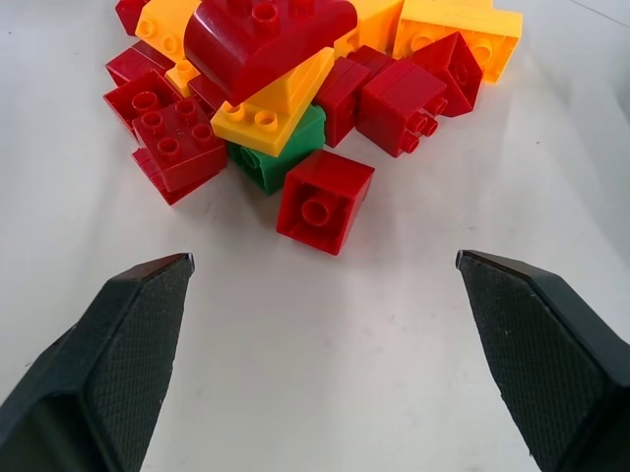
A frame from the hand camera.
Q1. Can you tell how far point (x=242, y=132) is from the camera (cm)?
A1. 14.4 centimeters.

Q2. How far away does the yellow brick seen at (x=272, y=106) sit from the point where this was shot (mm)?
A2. 143 millimeters.

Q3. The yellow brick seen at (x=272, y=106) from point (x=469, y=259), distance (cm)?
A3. 8.8 centimeters.

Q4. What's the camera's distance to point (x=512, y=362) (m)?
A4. 0.078 meters.

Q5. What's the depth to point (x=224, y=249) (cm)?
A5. 17.7 centimeters.

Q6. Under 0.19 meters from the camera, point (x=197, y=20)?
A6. Yes.

